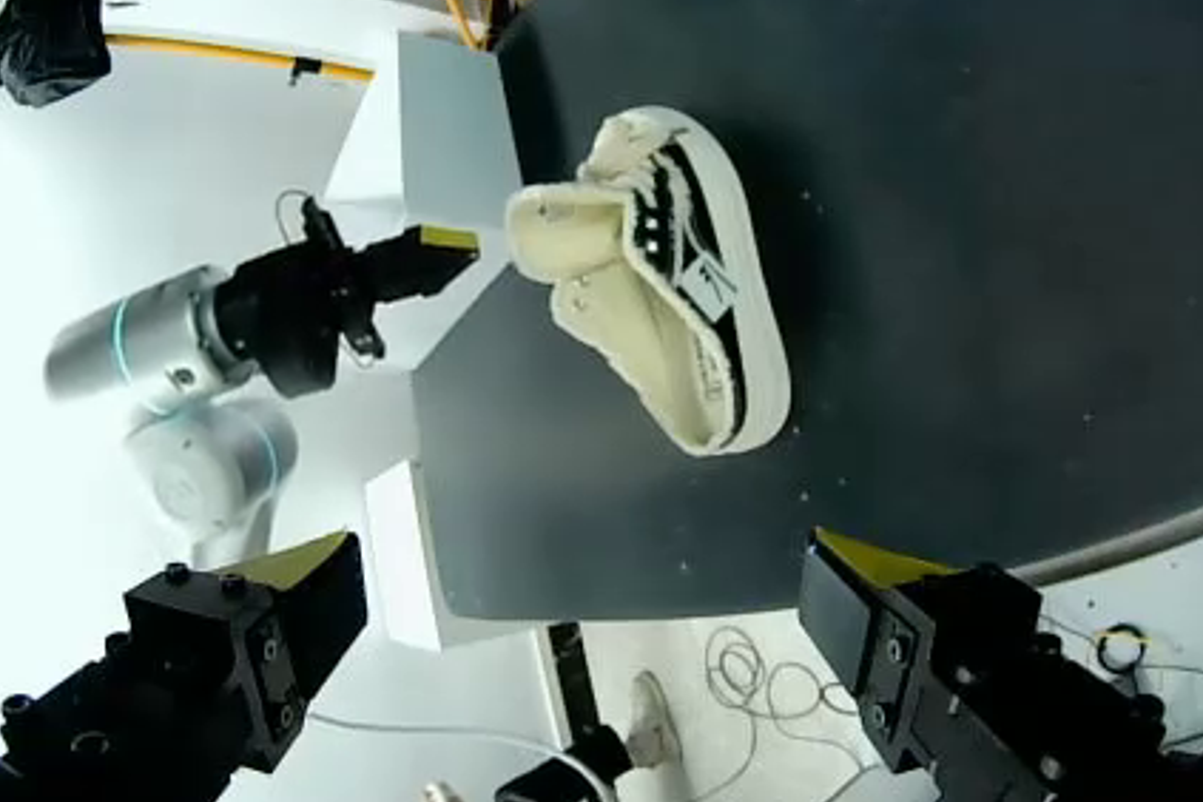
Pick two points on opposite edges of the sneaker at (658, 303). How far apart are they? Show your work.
Actual size ~ 12.5 cm
Edge pixels: (601, 352), (750, 228)
Apparent size = sqrt((750 - 601)**2 + (352 - 228)**2) = 194 px
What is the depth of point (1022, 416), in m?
0.237
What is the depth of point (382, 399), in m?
1.763
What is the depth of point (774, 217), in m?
0.372
